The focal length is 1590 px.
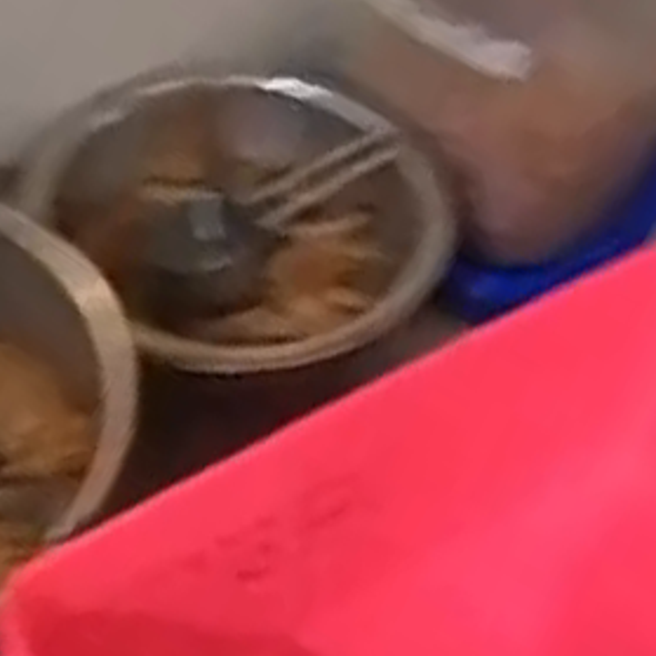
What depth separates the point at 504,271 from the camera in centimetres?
72.8

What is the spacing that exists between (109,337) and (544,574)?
0.582ft

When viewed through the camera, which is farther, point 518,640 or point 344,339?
point 344,339

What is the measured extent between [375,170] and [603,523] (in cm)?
20.8

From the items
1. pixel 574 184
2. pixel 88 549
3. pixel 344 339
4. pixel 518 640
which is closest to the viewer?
pixel 88 549

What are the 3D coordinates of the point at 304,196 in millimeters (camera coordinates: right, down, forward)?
(-11, -58, 708)

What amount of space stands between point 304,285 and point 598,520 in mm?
178

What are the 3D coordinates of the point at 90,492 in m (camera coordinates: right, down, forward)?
(-0.075, 0.052, 0.501)

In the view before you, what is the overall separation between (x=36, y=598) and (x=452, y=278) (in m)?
0.315

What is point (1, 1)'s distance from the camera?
69.0cm

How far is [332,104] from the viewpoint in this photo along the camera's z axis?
28.11 inches

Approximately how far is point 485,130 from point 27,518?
26.9 centimetres

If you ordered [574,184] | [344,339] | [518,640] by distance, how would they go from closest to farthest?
[518,640] → [344,339] → [574,184]

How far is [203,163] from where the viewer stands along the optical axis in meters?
0.732

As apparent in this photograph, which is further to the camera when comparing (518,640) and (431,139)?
(431,139)

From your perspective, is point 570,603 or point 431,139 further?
point 431,139

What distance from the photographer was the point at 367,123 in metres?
0.706

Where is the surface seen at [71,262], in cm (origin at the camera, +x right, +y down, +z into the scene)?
(-8.9, -2.3, 55.3)

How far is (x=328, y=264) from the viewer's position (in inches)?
27.29

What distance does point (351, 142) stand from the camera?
71.2 cm

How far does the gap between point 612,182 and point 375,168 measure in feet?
0.350

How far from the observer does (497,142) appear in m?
0.687

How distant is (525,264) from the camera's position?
0.727 metres
